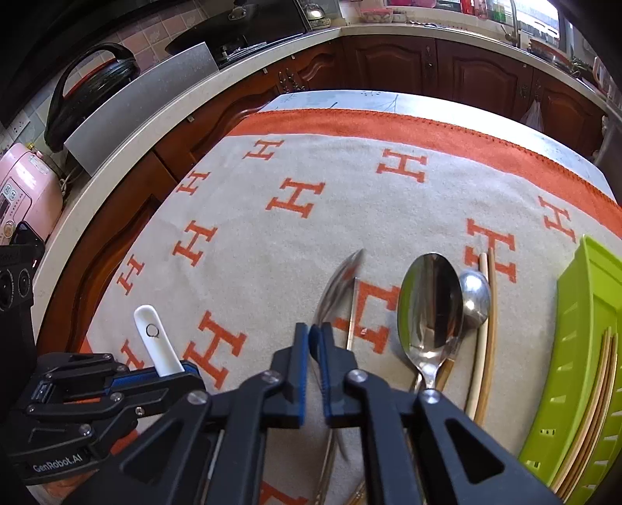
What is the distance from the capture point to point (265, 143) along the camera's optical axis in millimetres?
282

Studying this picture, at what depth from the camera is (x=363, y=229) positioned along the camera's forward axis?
177 millimetres

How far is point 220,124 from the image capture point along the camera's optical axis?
40.2cm

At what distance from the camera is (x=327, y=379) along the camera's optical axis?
0.081 m

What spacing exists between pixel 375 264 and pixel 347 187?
8.3 cm

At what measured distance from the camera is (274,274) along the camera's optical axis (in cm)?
17.7

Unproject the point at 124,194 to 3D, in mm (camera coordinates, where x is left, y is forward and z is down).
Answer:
(309, 289, -121)

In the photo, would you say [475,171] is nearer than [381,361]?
No

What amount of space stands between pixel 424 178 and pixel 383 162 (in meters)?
0.044

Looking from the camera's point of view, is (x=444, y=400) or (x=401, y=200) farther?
(x=401, y=200)

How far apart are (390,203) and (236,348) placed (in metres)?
0.163

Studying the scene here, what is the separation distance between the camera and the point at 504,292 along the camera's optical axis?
0.124m

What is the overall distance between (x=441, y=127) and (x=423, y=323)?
254mm

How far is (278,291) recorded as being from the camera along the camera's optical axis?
169 mm

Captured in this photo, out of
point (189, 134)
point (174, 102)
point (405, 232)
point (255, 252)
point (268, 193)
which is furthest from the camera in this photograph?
point (189, 134)

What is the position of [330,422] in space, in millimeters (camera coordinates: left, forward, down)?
(-6, 66, 51)

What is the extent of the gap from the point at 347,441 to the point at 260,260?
0.474ft

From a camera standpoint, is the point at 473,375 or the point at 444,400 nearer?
the point at 444,400

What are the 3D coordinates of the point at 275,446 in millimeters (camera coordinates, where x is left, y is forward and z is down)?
(22, 115, 111)

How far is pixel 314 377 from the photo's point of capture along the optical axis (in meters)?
0.135

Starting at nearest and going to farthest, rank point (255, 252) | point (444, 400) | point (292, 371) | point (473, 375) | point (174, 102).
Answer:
point (444, 400) < point (292, 371) < point (473, 375) < point (255, 252) < point (174, 102)

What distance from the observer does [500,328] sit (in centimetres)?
11.5

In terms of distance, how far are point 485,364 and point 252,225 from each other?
0.211m
